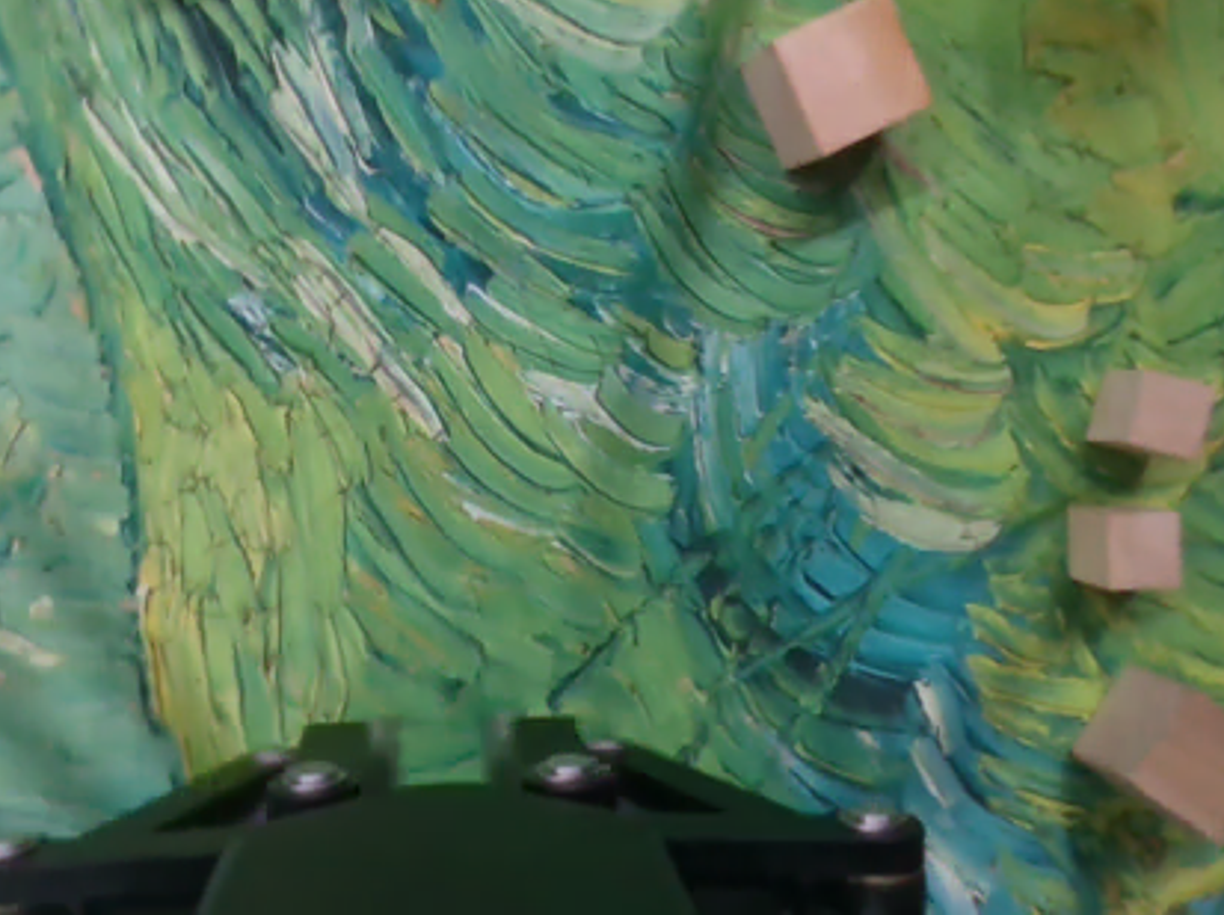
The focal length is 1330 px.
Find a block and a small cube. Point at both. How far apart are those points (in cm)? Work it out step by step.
Block: pixel (834, 81), depth ≈ 32.5 cm
Small cube: pixel (1151, 407), depth ≈ 34.4 cm
Difference in the image plane ≈ 11.7 cm
Depth difference = 34.4 - 32.5 = 1.9 cm
Total distance = sqrt(difference in the image plane^2 + depth difference^2) = sqrt(11.7^2 + 1.9^2) = 11.9 cm
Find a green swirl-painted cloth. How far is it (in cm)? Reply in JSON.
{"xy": [214, 347], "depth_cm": 34.2}
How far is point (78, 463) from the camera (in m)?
0.340
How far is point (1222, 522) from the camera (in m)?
0.366
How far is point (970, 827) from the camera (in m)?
0.360
